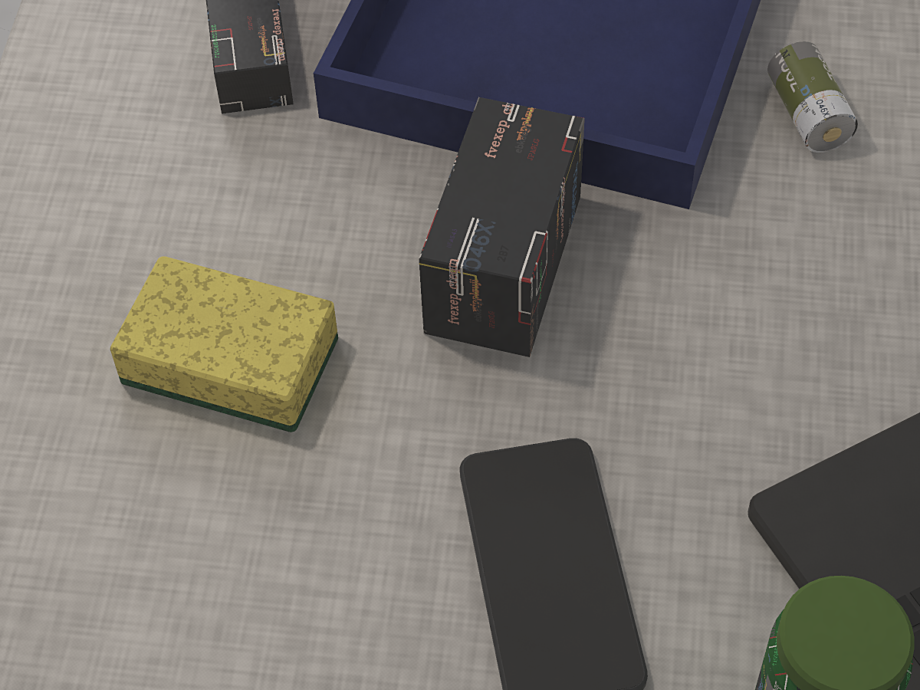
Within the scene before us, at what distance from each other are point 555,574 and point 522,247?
0.173 metres

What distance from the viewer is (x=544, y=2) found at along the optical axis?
1.160m

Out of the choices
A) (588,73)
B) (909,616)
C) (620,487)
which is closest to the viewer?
(909,616)

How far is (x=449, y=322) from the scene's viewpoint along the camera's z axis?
100.3 cm

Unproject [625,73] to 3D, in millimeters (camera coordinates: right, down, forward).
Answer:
(102, -167, 1124)

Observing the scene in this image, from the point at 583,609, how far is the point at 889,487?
17.4cm

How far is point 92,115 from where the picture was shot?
3.668ft

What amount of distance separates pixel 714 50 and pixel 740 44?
0.029m

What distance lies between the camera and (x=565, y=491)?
0.952 metres

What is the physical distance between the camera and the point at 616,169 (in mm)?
1060

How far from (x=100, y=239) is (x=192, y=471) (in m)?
0.170

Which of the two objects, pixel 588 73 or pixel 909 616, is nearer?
pixel 909 616

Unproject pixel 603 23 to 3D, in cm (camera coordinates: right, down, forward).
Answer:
(9.1, -20.3, 114.9)

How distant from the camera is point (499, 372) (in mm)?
1005

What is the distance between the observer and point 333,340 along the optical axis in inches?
39.87

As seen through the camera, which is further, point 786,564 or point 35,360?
point 35,360

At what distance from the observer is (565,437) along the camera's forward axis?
38.61 inches
